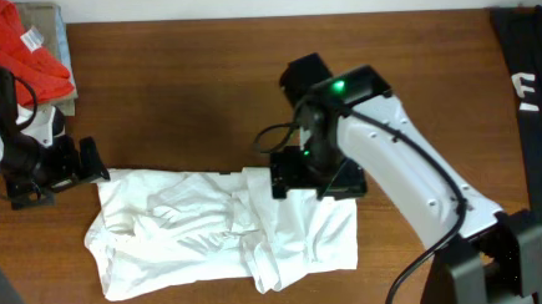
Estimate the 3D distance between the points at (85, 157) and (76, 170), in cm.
2.6
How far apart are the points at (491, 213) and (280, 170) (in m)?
0.34
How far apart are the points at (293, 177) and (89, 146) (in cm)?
28.4
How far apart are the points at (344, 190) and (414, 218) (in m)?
0.22
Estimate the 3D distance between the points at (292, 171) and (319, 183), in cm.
4.0
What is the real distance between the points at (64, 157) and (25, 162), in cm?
6.1
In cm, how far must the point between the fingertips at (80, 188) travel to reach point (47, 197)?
5.0
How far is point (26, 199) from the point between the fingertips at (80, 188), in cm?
8.2
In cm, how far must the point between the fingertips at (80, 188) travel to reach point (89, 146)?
9.8
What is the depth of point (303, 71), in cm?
67.8
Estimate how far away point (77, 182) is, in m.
0.76
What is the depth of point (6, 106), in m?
0.64
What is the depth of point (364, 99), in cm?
58.4
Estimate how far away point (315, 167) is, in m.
0.72
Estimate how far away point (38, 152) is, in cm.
72.4
